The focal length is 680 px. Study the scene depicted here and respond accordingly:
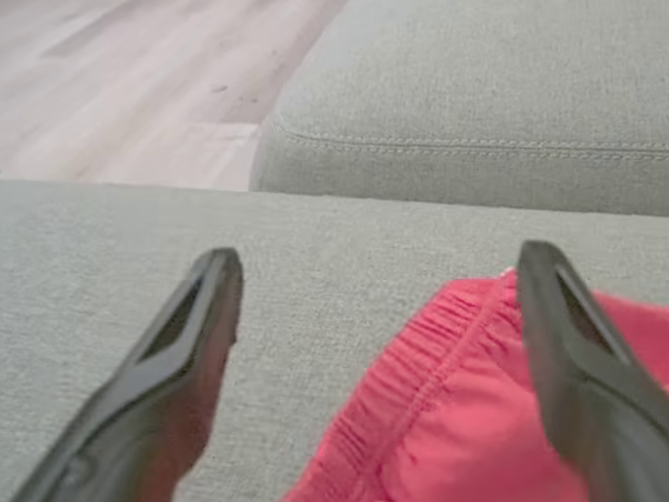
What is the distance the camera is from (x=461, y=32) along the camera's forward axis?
0.545 meters

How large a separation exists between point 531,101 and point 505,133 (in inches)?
1.23

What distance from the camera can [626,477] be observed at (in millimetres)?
70

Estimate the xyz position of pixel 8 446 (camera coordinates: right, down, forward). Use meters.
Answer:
(-0.110, 0.066, 0.240)

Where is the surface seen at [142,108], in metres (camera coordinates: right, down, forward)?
(-0.389, -0.291, 1.394)

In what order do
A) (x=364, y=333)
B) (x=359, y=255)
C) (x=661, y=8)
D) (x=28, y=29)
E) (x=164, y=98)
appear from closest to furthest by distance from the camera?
(x=364, y=333)
(x=359, y=255)
(x=661, y=8)
(x=164, y=98)
(x=28, y=29)

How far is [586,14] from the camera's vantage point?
529mm

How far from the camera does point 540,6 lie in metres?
0.554

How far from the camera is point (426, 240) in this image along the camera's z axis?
311 millimetres

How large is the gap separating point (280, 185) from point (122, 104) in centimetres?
100.9

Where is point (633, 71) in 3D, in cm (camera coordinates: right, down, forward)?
(21.3, -12.8, 46.7)

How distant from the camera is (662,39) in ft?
1.598

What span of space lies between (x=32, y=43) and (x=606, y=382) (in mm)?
1987

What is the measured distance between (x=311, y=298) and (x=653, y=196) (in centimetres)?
27.5

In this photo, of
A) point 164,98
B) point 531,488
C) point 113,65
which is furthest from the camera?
point 113,65

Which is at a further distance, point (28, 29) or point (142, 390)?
point (28, 29)

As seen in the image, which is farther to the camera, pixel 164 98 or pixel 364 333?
pixel 164 98

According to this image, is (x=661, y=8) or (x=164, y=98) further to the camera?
(x=164, y=98)

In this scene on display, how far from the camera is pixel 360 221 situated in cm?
33.1

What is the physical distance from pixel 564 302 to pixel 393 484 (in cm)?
9.0

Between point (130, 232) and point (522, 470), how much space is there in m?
0.250

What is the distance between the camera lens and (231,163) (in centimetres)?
115.8

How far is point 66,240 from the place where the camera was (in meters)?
0.352
